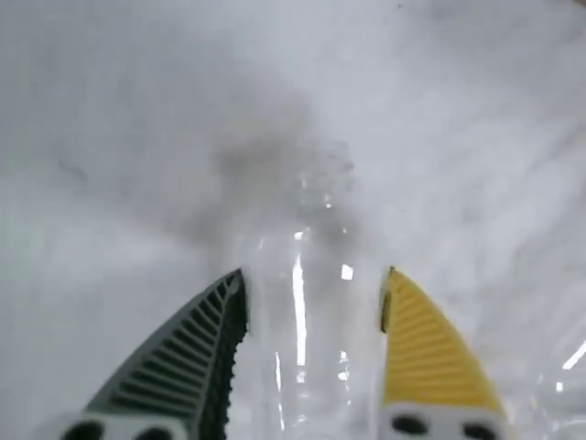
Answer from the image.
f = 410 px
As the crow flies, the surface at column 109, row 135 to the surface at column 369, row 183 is 8.1 cm.
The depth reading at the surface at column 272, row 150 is 12.8 cm.
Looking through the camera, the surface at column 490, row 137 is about 12.8 cm away.
